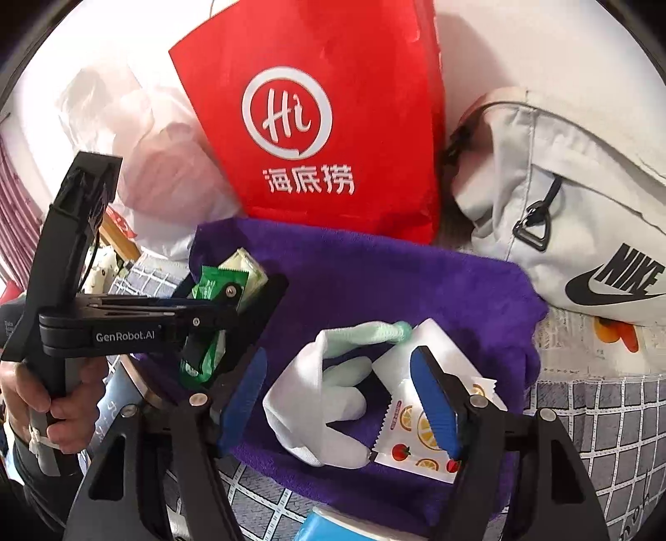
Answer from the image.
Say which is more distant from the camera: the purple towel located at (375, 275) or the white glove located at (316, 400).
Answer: The purple towel
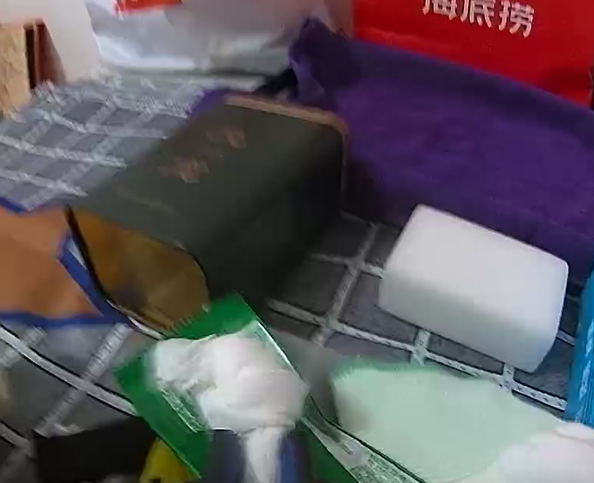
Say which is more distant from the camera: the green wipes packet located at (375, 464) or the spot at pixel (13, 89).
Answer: The spot at pixel (13, 89)
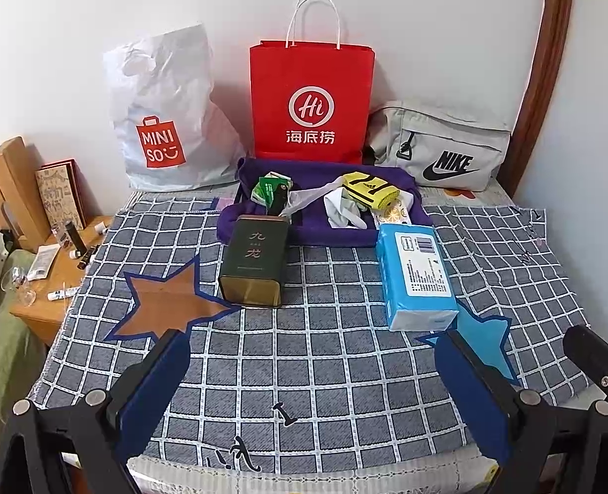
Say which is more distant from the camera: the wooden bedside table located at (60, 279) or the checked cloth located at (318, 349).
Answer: The wooden bedside table
